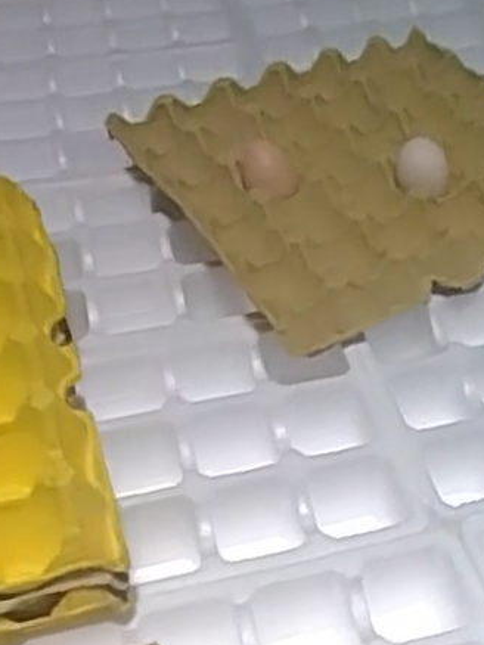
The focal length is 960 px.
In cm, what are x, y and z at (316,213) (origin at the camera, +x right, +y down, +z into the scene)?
(5.2, -7.5, 66.4)

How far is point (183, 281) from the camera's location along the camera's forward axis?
68.1 cm

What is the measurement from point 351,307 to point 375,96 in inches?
9.75

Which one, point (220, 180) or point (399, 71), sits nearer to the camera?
point (220, 180)

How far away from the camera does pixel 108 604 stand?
0.462 metres

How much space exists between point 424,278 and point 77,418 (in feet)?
0.827

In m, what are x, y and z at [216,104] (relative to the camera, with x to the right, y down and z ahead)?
(-0.020, -0.174, 0.781)

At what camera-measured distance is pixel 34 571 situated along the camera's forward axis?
434 millimetres

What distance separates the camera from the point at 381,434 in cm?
56.6

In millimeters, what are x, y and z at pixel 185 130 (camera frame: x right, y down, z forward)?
(-43, -147, 753)

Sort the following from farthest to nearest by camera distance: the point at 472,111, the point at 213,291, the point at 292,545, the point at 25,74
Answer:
the point at 25,74, the point at 472,111, the point at 213,291, the point at 292,545

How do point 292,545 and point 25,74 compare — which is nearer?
point 292,545

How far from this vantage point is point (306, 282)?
615 mm

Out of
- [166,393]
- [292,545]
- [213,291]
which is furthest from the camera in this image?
[213,291]

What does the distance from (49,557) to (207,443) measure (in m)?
0.155

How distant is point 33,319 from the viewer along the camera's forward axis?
0.550 meters

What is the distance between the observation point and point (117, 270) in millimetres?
690

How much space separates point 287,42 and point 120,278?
1.339 feet

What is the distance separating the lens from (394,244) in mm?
639

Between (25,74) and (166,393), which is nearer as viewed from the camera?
(166,393)

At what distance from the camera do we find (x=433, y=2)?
0.996 metres

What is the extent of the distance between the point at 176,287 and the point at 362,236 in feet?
0.442

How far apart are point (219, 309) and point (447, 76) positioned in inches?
12.29
